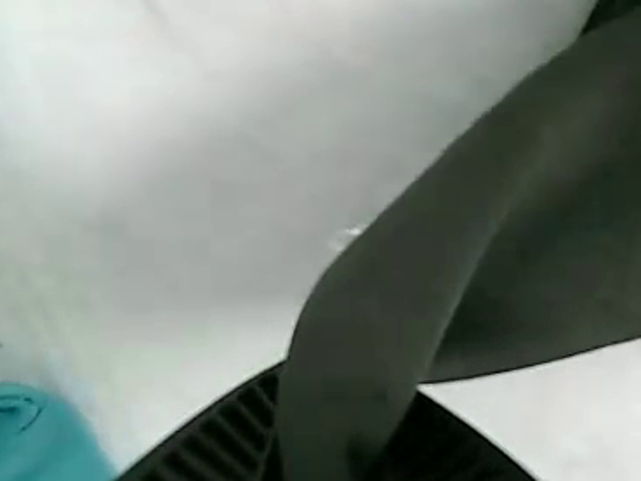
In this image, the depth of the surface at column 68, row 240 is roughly 0.175 m.
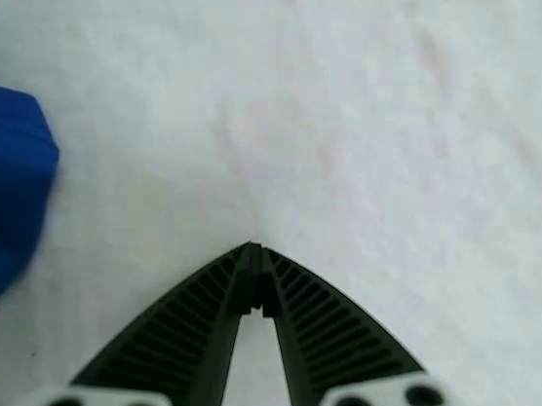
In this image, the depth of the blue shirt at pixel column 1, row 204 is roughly 0.117 m.
